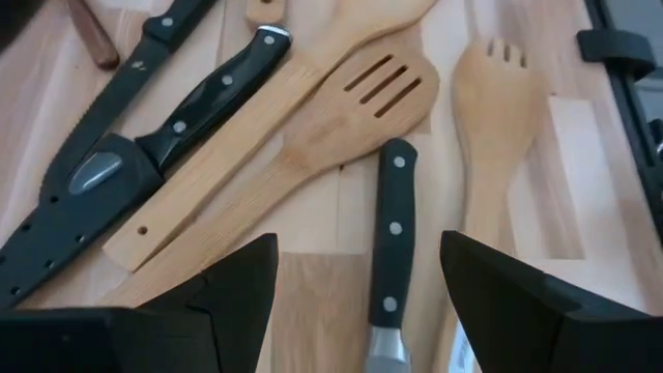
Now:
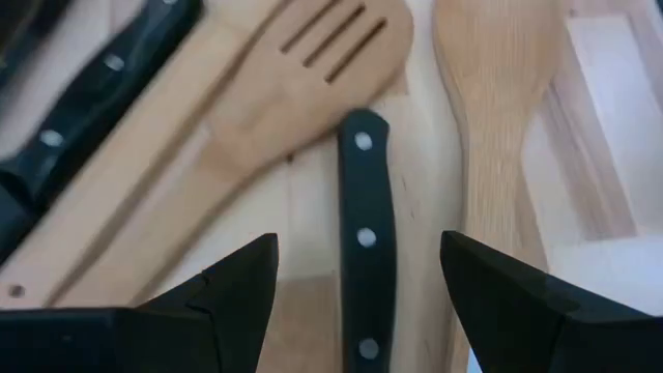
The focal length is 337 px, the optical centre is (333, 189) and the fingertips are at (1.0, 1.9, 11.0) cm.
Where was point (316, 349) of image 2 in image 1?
[347, 308]
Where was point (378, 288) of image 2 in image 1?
[400, 265]
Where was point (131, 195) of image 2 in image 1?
[226, 176]
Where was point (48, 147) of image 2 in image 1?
[175, 132]
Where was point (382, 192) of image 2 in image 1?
[408, 199]
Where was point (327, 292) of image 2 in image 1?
[360, 266]
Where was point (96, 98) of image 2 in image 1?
[212, 103]
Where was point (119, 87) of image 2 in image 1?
[228, 97]
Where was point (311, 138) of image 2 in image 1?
[359, 155]
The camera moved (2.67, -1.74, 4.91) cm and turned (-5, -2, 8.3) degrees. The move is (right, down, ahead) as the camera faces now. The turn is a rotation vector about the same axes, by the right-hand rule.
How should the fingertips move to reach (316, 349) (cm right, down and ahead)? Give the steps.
In image 1: (347, 308)
Lens distortion: small
Without the rotation = (347, 308) rotated by (5, 2, -8.3) degrees = (373, 272)
Parallax in y = 272 - 349 = -77 px
Pixels from centre = 272 - 189 = 83 px
Depth = (focal length * move down - pixels from centre * move ahead) / parallax = (337 * (-1.74) - 83 * 4.91) / (-77) = (-586.38 - 407.53) / (-77) = -993.91 / (-77) = 12.9 cm
Right of the camera = (x - centre x) * depth / focal length = (316 - 333) * 12.9 / 337 = -0.7 cm
Down from the camera = (y - centre y) * depth / focal length = (349 - 189) * 12.9 / 337 = 6.1 cm
From the fingertips = (right, down, depth) - fingertips = (-0.7, 6.1, 12.9) - (1.0, 1.9, 11.0) = (-1.7, 4.2, 1.9) cm
Would the fingertips close on that exact spot? no
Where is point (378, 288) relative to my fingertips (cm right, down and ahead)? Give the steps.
In image 1: (400, 265)
Lens distortion: small
Without the rotation = (400, 265) rotated by (5, 2, -8.3) degrees = (419, 224)
Parallax in y = 224 - 288 = -64 px
Pixels from centre = 224 - 189 = 35 px
Depth = (focal length * move down - pixels from centre * move ahead) / parallax = (337 * (-1.74) - 35 * 4.91) / (-64) = (-586.38 - 171.85) / (-64) = -758.23 / (-64) = 11.8 cm
Right of the camera = (x - centre x) * depth / focal length = (378 - 333) * 11.8 / 337 = 1.6 cm
Down from the camera = (y - centre y) * depth / focal length = (288 - 189) * 11.8 / 337 = 3.5 cm
From the fingertips = (right, down, depth) - fingertips = (1.6, 3.5, 11.8) - (1.0, 1.9, 11.0) = (0.6, 1.6, 0.8) cm
Would the fingertips close on that exact spot? maybe
